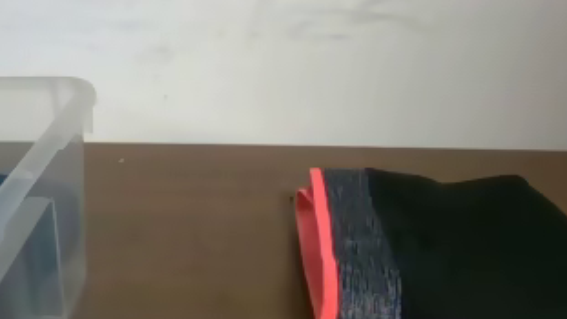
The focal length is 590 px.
(1) What distance is the spot at pixel column 329, row 146 from the camera at, in cm? Return JSON.
Solution: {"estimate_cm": 64.0}
(2) I need the actual distance from the spot at pixel column 536, row 133 to the spot at pixel column 298, row 263, not the on-screen one. Answer in cm. Return JSON.
Solution: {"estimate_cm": 33.8}
(3) Tell me the distance from the camera to the spot at pixel column 161, row 203. Answer in cm. Return JSON.
Solution: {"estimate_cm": 50.6}
(4) what is distance of the spot at pixel column 298, row 263 to the camera
Answer in cm. Return JSON.
Solution: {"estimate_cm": 43.6}
